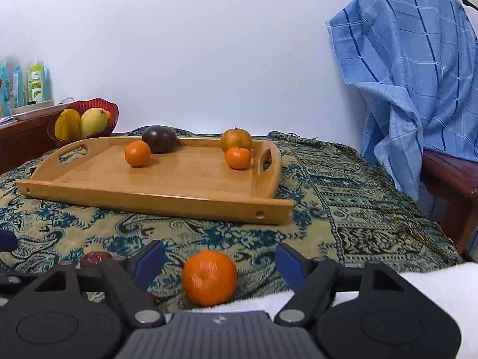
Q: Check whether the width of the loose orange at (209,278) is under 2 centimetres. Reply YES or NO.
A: NO
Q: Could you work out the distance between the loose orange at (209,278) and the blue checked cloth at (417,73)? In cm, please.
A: It's about 73.7 centimetres.
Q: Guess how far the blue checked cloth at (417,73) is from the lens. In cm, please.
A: It's about 47.4 centimetres away.
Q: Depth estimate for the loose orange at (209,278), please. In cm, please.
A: 15.8 centimetres from the camera.
